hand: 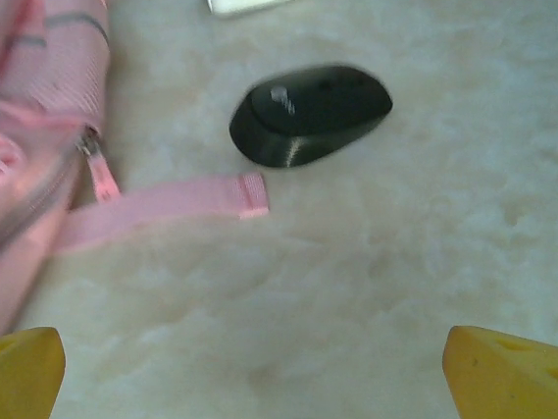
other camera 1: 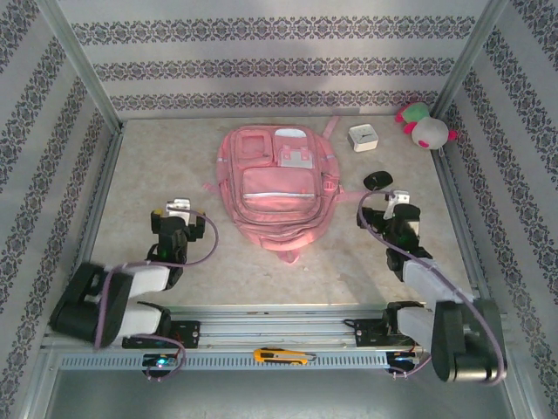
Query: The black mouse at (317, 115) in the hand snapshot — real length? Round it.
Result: 9 cm.
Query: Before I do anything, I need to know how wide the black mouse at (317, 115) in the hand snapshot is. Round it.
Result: 5 cm.
